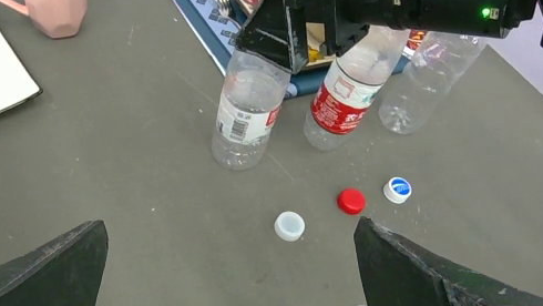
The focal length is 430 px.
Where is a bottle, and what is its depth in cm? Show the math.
Position in the image: (446, 55)
Edge pixels: (409, 63), (447, 94)
Size in the image = √((447 - 409)² + (94 - 63)²) = 49 px
True size ≈ 6.2 cm
Depth = focal length × true size / size in the image = 430 × 6.2 / 49 = 54.4 cm
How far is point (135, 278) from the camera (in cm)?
42.7
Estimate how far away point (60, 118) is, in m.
0.519
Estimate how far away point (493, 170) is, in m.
0.607
